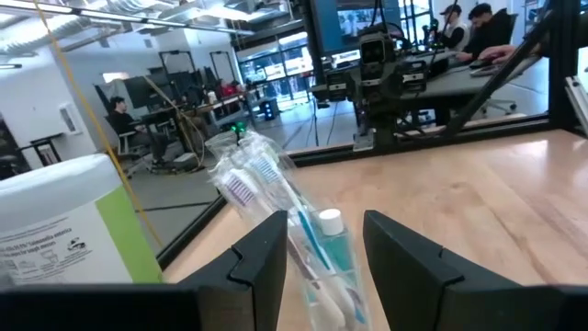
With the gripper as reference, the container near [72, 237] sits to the left.
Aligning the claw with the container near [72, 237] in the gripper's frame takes 20 cm left and 8 cm down.
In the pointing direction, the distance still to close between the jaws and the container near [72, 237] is 11 cm.
